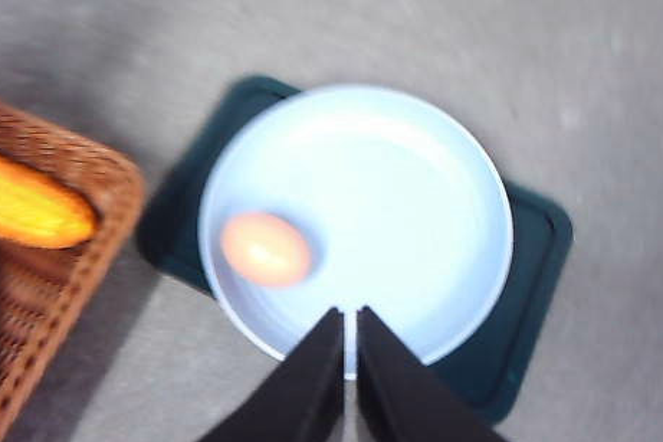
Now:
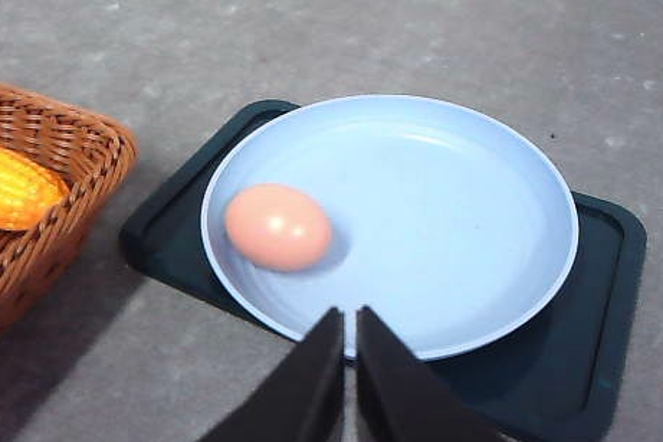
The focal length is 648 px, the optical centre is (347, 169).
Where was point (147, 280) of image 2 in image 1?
[162, 276]
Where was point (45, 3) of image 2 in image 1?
out of view
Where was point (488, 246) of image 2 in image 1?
[439, 250]
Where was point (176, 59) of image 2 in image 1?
[163, 13]
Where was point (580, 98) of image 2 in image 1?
[548, 63]
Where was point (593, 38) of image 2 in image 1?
out of view
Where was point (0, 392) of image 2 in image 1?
[64, 380]
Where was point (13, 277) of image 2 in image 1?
[63, 329]
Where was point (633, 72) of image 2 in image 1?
[606, 27]
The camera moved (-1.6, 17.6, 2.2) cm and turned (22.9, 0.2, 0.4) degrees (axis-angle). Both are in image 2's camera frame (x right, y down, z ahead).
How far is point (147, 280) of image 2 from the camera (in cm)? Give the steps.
Same point in image 1: (162, 276)
Lens distortion: small
Corrected for the turn = (162, 276) rotated by (-22.9, -0.2, -0.4) degrees = (130, 580)
Shift in y = 580 - 280 = 300 px
Pixels from centre = 580 - 169 = 411 px
Depth = (focal length · move down - pixels from centre · move ahead) / shift = (648 · 17.6 - 411 · 2.2) / 300 = (11404.8 - 904.2) / 300 = 10500.6 / 300 = 35.0 cm
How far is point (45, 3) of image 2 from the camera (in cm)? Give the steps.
Same point in image 1: out of view, so can't triangulate
Estimated depth ≈ 57.2 cm
